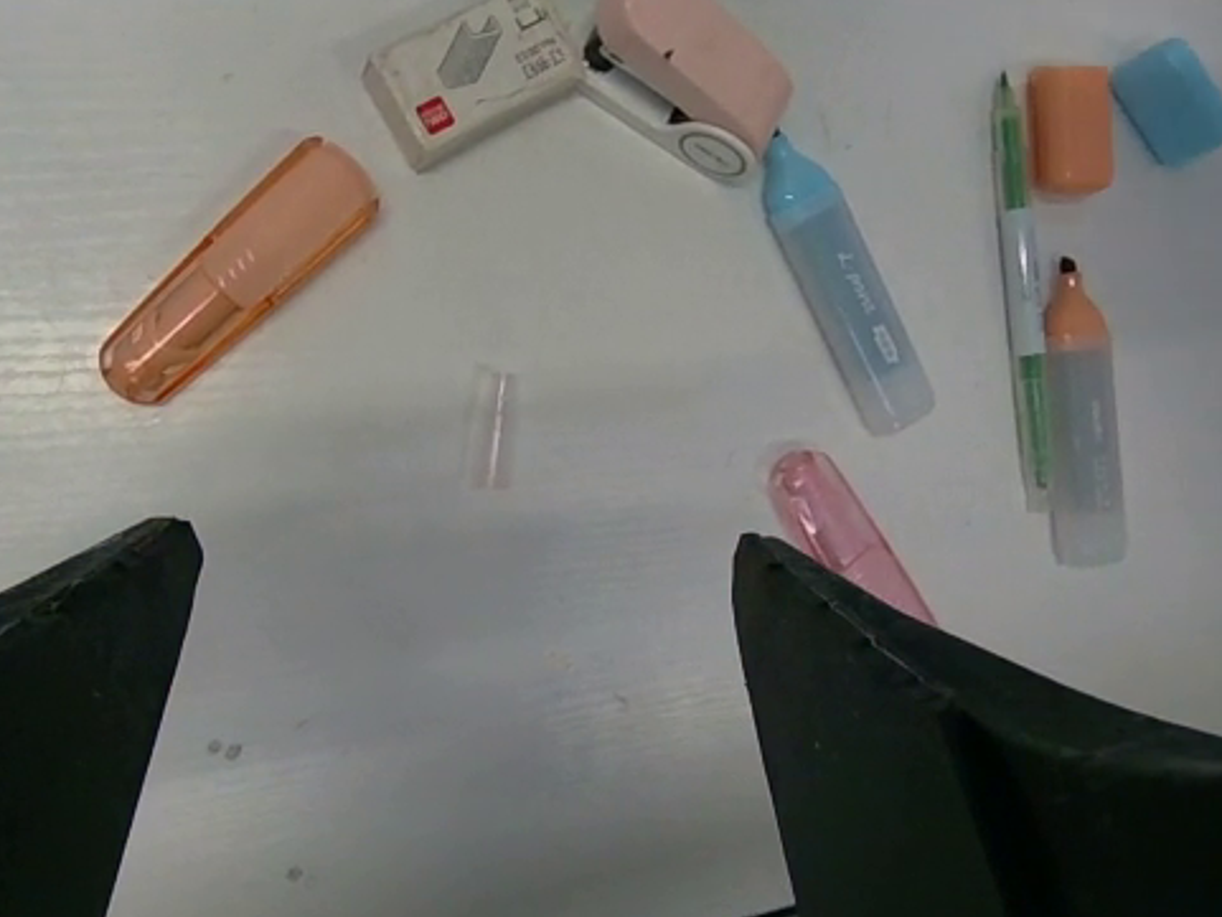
What would a ruler say the white staple box at (471, 74) is, lengthwise?
Answer:
A ruler laid along the white staple box at (471, 74) would read about 0.056 m.
What would a ruler say the pink stapler at (689, 62) is, lengthwise?
Answer:
The length of the pink stapler at (689, 62) is about 0.059 m.
How wide must the gripper open to fit around the pink stapler at (689, 62)?
Answer:
Width-wise, the pink stapler at (689, 62) comes in at 0.041 m.
Jaw opening for the white staple box at (471, 74)?
Answer:
The white staple box at (471, 74) has a width of 0.031 m.
For this image, determine the depth of the blue highlighter at (844, 285).
Answer:
Seen from the camera, the blue highlighter at (844, 285) lies at a depth of 0.300 m.
How far away from the viewer does the white staple box at (471, 74) sit?
Answer:
The distance between the camera and the white staple box at (471, 74) comes out to 0.265 m.
From the camera, how far is the pink stapler at (689, 62)?
Answer:
The distance between the lens and the pink stapler at (689, 62) is 0.260 m.
